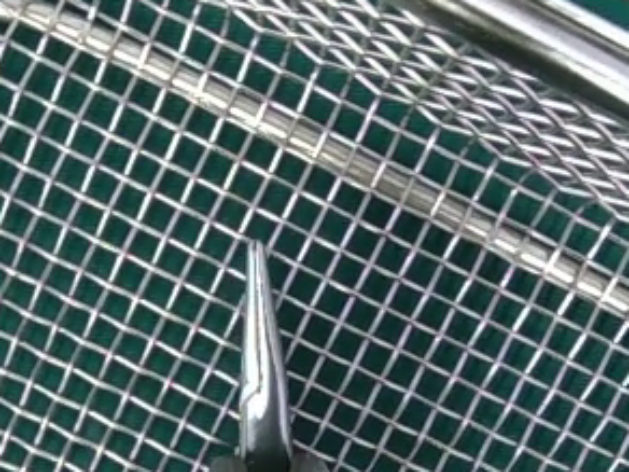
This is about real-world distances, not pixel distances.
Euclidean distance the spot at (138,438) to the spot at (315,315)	0.035 m
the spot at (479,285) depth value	0.150 m
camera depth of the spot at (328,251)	0.148 m
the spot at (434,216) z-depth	0.147 m
